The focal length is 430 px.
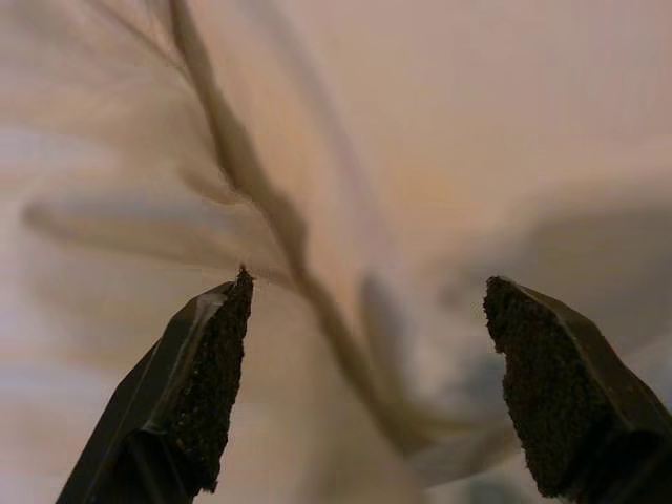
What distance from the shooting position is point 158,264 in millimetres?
148

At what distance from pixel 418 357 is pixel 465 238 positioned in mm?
64

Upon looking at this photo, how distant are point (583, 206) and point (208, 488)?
0.118 meters

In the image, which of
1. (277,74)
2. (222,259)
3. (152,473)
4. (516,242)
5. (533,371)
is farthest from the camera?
(277,74)

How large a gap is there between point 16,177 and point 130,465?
0.127 meters

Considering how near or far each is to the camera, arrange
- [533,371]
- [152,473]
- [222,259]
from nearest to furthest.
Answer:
[152,473] → [533,371] → [222,259]

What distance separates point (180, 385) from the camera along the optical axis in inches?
2.79

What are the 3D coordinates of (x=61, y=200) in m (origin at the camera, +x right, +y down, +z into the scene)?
(-0.092, -0.016, 0.142)

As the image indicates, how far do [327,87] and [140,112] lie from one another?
7.9 cm

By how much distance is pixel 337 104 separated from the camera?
17.8 centimetres

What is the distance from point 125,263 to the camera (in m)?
0.142

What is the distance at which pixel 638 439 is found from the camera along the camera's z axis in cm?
6.6

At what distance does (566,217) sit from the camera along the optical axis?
124 mm

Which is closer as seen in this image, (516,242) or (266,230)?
(516,242)

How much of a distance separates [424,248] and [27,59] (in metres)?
0.187

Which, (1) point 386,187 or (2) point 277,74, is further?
(2) point 277,74

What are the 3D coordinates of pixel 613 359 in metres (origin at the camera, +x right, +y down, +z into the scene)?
(0.050, 0.020, 0.076)

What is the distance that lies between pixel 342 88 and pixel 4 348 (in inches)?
5.78

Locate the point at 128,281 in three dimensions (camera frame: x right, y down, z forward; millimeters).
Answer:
(-69, 11, 140)

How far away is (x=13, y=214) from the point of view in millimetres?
137

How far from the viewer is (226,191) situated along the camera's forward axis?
0.588 feet

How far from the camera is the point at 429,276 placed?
0.543ft
